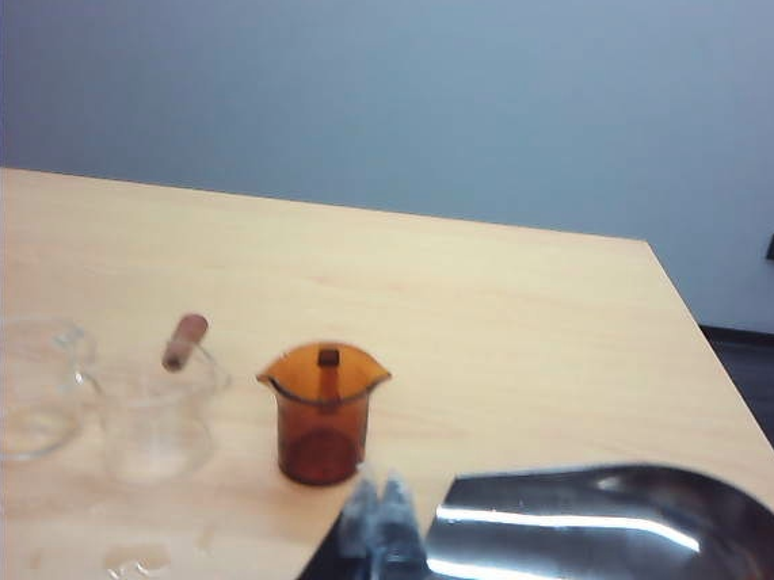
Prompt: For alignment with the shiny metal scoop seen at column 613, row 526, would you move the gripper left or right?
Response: right

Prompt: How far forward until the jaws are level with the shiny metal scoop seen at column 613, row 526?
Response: 12.6 cm

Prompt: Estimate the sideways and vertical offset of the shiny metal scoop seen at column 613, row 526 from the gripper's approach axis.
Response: right 9.1 cm / down 18.8 cm

